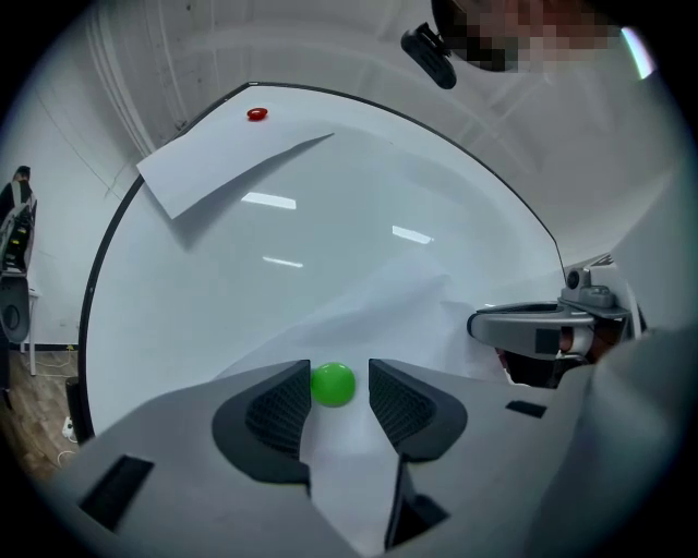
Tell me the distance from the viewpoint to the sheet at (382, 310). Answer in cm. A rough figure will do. 13
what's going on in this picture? a gripper's dark-padded fingers are around a round green object over a glossy white surface, with paper, a small red object and another gripper also in view.
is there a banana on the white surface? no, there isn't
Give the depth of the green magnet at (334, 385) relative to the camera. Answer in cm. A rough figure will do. 10
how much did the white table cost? can't tell from the photo
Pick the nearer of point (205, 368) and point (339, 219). point (205, 368)
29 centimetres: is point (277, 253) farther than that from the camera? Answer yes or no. No
